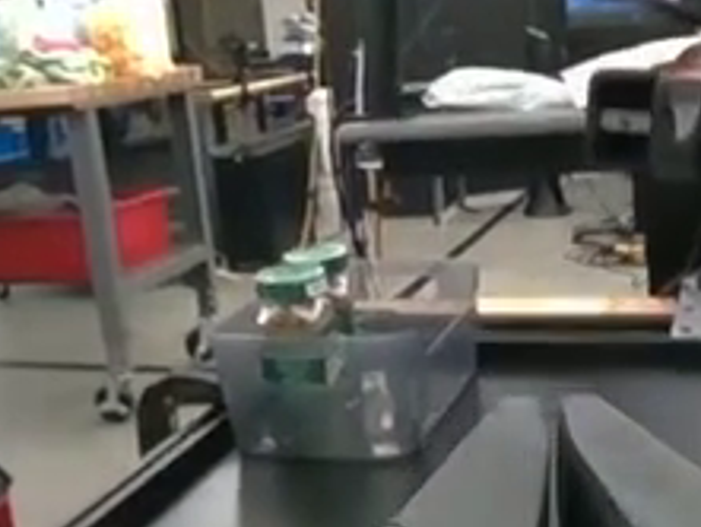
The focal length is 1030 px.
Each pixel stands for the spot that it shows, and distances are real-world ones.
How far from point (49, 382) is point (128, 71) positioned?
111.4 cm

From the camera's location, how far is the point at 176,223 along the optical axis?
3824 mm

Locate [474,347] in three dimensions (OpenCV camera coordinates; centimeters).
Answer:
(9.3, 6.2, 75.7)

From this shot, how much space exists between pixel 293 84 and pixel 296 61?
33.1 cm

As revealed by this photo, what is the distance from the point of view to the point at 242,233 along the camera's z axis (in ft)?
13.56

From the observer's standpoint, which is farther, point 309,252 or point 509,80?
point 509,80

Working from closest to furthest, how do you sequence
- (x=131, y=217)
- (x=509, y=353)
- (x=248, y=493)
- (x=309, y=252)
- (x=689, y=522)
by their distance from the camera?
(x=689, y=522), (x=248, y=493), (x=309, y=252), (x=509, y=353), (x=131, y=217)

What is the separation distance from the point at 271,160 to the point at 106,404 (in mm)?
1340

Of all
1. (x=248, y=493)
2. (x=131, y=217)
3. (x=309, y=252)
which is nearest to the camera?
(x=248, y=493)

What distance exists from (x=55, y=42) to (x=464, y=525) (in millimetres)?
3414

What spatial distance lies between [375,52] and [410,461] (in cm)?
76.6

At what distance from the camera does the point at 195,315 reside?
3.90 m

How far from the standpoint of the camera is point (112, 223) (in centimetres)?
314.4

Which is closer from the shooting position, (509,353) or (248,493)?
(248,493)

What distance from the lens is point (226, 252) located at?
4059 mm

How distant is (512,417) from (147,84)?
3.17 m

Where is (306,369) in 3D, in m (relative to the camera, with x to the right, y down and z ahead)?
(-0.025, 0.064, 0.630)

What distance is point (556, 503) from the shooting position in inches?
3.55

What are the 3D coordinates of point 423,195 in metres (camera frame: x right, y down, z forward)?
(0.097, -0.089, 1.331)

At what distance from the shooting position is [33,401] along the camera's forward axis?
11.493 ft

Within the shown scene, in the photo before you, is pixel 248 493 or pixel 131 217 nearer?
pixel 248 493

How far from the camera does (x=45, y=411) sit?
11.219ft

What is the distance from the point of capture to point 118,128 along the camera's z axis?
12.253 feet
